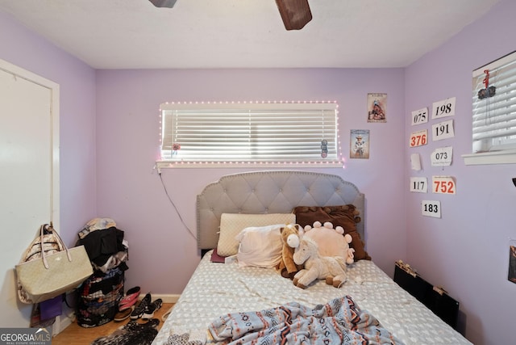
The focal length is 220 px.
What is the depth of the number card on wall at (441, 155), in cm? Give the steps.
Endpoints: (430, 156), (452, 156)
Real span ≈ 18.3 cm
Apparent span = 452 - 430 = 22 px
Depth = focal length * real span / apparent span = 220 * 18.3 / 22 = 183.0 cm
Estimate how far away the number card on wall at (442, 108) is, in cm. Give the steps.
Endpoints: (432, 108), (455, 108)
Real span ≈ 18.8 cm
Apparent span = 455 - 432 = 23 px
Depth = focal length * real span / apparent span = 220 * 18.8 / 23 = 179.8 cm
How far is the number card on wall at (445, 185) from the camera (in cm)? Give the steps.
Endpoints: (431, 185), (456, 185)
Real span ≈ 20.0 cm
Apparent span = 456 - 431 = 25 px
Depth = focal length * real span / apparent span = 220 * 20.0 / 25 = 176.0 cm
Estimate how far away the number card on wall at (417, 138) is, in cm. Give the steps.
Endpoints: (409, 138), (427, 138)
Real span ≈ 17.5 cm
Apparent span = 427 - 409 = 18 px
Depth = focal length * real span / apparent span = 220 * 17.5 / 18 = 213.9 cm
